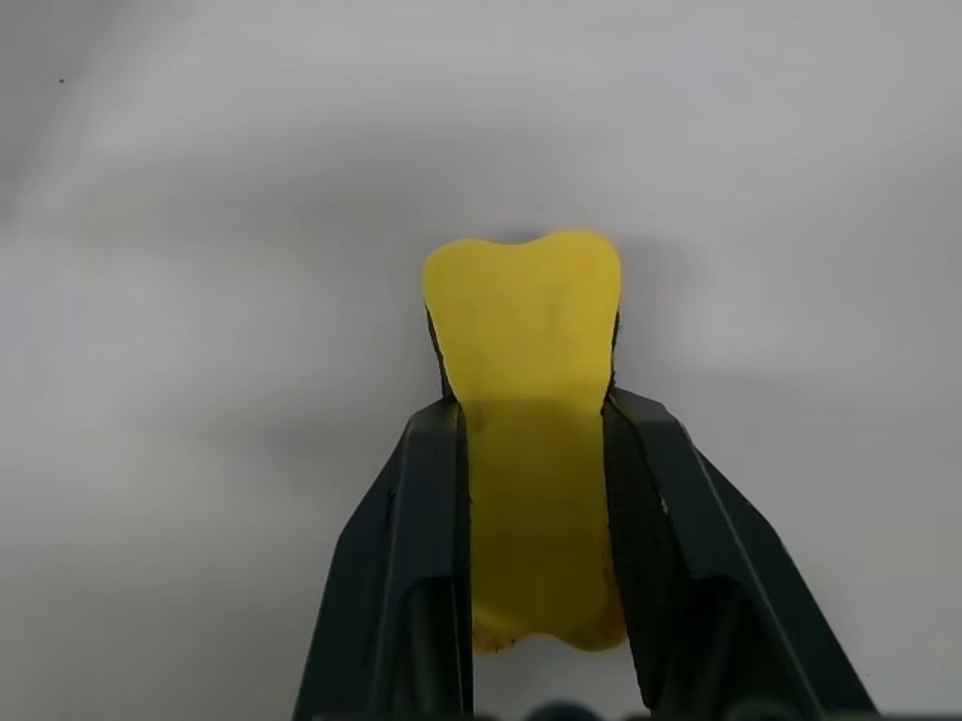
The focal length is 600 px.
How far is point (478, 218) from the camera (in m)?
0.136
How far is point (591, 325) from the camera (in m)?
0.095
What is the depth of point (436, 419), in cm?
8.5
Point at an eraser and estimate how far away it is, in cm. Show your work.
Position in the image: (525, 391)
Edge pixels: (521, 244), (527, 636)
Size in the image = sqrt((527 - 521)^2 + (636 - 244)^2) = 392 px
Real size ≈ 6.1 cm
Depth = focal length * real size / size in the image = 600 * 6.1 / 392 = 9.3 cm
